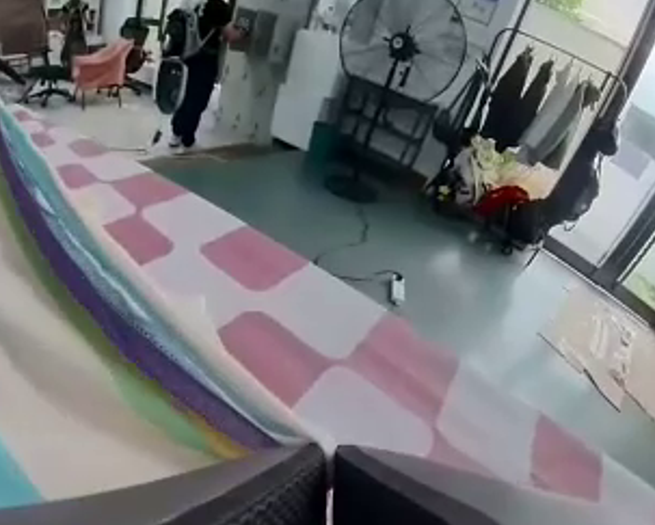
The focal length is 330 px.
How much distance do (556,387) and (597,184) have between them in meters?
1.654

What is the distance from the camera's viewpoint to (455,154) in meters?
2.408

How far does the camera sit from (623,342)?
182.5cm

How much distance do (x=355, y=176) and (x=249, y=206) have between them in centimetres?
109.1

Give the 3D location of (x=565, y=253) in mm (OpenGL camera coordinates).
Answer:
(2157, 107, -2566)

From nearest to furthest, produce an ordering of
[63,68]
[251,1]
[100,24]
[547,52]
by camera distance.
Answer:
[547,52] → [251,1] → [63,68] → [100,24]

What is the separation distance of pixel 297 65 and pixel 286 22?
0.420m

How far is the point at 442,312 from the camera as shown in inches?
59.61

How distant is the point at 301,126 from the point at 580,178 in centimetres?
228.5

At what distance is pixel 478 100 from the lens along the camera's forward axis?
7.375 ft

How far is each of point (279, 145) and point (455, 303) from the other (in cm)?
224.7

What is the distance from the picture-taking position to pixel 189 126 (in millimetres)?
2834

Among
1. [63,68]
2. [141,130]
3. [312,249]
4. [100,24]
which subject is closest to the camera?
[312,249]

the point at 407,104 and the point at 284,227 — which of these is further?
the point at 407,104

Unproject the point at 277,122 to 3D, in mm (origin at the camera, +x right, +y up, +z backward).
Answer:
(-458, 1298, -2879)

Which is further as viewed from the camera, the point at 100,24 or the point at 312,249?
the point at 100,24

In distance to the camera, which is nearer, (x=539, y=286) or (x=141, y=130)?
(x=539, y=286)

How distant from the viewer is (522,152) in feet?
6.806

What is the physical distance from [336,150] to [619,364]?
2.740 metres

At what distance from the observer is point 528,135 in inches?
78.66

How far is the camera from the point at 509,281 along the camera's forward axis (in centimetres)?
197.6

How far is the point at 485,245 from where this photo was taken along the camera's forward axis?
232.1 centimetres

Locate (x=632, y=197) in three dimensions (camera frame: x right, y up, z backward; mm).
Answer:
(2551, 592, -2119)
